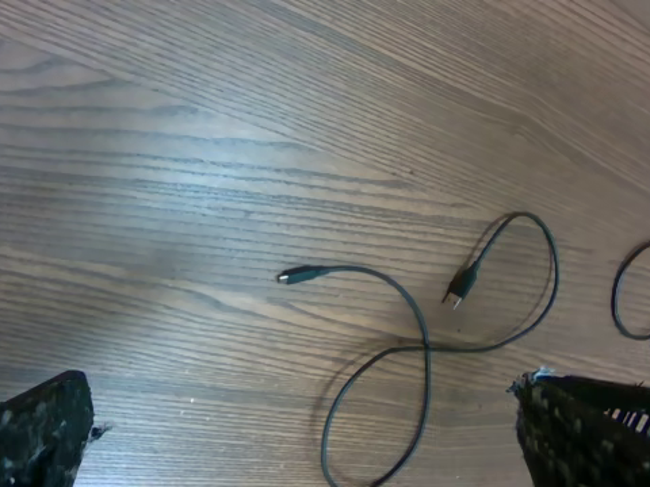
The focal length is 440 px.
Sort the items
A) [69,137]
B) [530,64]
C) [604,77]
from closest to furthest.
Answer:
[69,137] < [530,64] < [604,77]

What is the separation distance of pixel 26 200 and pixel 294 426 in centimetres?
25.5

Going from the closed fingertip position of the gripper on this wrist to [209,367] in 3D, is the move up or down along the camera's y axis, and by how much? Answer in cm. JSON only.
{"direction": "down", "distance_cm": 5.8}

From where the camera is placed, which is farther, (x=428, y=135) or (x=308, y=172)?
(x=428, y=135)

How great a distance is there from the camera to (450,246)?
0.41 metres

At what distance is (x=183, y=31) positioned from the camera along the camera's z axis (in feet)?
0.96

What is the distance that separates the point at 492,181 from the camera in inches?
16.68

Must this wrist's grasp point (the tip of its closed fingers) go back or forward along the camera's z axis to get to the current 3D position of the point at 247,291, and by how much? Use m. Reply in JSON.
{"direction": "forward", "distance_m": 0.234}

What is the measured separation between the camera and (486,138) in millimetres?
416

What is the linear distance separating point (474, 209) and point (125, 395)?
1.092ft

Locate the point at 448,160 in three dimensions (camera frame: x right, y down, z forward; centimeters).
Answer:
(11.1, -7.5, 39.9)

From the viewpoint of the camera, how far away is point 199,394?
1.053ft

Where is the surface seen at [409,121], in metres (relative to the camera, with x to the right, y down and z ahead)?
(0.072, -0.104, 0.377)

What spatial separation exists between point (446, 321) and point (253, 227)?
0.676ft

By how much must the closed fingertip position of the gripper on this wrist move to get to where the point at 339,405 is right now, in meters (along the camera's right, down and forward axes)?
(0.016, 0.104, 0.278)

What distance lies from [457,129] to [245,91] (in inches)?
7.68

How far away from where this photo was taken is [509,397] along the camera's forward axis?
1.520ft

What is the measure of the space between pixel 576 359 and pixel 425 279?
0.786 feet

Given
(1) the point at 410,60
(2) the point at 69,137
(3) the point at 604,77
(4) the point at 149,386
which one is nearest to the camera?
(2) the point at 69,137

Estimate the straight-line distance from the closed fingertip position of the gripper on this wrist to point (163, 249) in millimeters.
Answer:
234

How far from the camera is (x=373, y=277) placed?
0.38 meters

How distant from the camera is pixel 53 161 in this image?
26.7 centimetres

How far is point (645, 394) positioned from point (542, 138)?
0.30 m

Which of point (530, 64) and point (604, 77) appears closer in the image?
point (530, 64)

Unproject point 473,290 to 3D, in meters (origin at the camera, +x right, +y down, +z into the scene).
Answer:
(0.142, 0.045, 0.426)

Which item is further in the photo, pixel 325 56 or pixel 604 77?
pixel 604 77

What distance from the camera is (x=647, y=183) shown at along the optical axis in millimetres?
529
